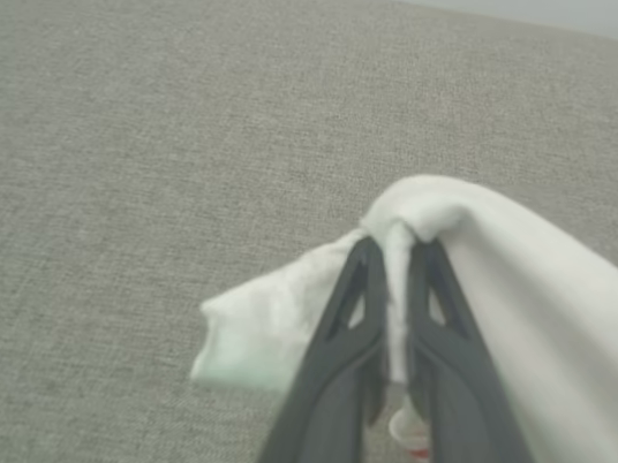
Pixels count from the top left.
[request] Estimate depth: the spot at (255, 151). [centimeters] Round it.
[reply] Approximately 25 cm
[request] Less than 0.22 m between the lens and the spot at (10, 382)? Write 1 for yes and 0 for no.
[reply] 1
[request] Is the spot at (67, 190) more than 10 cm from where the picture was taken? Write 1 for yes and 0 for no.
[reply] 1
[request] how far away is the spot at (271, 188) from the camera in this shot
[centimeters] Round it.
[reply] Approximately 23 cm
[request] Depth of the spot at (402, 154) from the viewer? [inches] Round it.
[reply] Approximately 10 in
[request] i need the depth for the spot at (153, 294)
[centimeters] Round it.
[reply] Approximately 19 cm
